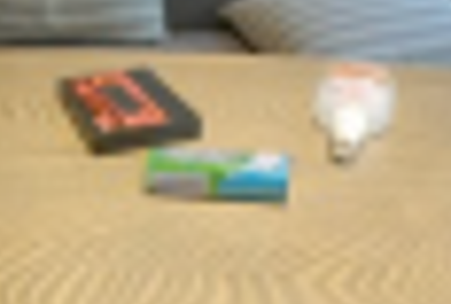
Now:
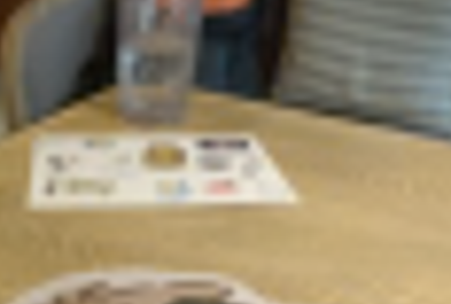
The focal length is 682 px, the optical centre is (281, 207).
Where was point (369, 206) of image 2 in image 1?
out of view
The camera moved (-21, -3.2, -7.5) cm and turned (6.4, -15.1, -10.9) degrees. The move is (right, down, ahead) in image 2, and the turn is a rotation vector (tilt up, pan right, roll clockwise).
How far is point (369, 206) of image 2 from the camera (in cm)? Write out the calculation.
Same point in image 1: out of view, so can't triangulate
Depth ≈ 57.9 cm
